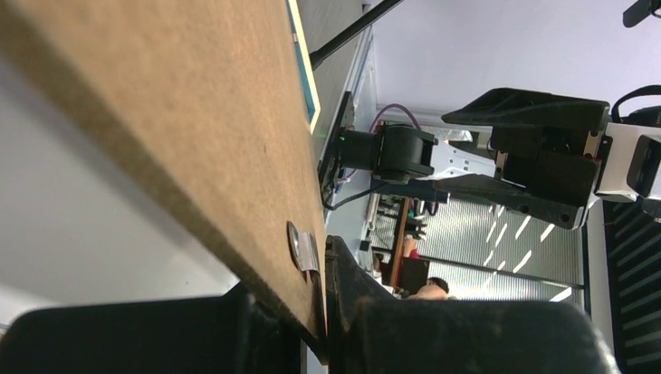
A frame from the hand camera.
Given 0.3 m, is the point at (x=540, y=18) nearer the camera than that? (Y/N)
N
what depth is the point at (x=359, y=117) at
0.798 m
